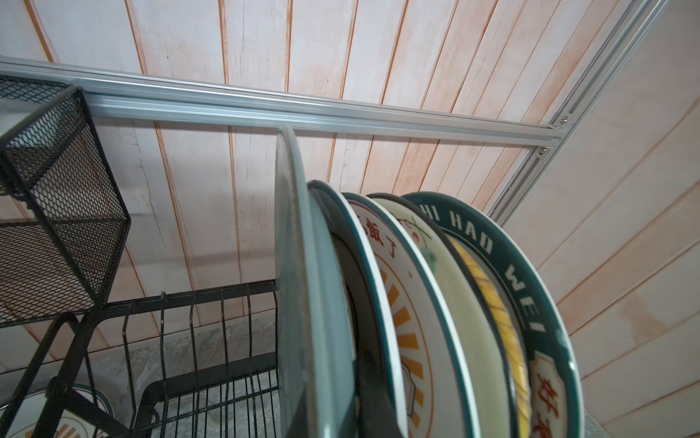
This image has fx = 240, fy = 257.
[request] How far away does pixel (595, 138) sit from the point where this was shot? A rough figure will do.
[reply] About 19 in
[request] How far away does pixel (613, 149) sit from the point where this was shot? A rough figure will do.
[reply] About 18 in
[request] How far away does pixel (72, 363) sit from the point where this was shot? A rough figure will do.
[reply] About 7 in
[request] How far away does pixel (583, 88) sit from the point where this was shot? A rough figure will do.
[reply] About 18 in
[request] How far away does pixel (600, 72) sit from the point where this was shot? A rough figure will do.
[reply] About 18 in
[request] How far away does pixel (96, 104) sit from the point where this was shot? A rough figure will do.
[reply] About 8 in
